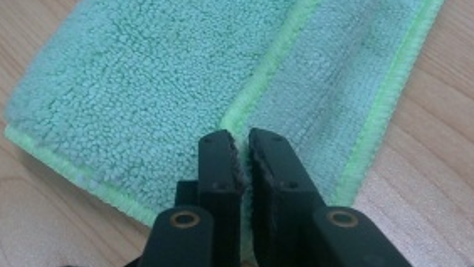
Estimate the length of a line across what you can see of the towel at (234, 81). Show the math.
Physical size ≈ 12.4 cm
Opposite edges: (21, 81), (404, 81)
Size in the image = 404 - 21 = 383 px
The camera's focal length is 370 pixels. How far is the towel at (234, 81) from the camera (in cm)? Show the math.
Depth = focal length × physical size / size in the image = 370 × 12.4 / 383 = 12.0 cm
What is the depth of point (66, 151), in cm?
10.4
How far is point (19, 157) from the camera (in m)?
0.14
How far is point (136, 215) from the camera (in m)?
0.10
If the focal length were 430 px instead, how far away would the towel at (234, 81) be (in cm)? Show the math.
Depth = focal length × physical size / size in the image = 430 × 12.4 / 383 = 13.9 cm
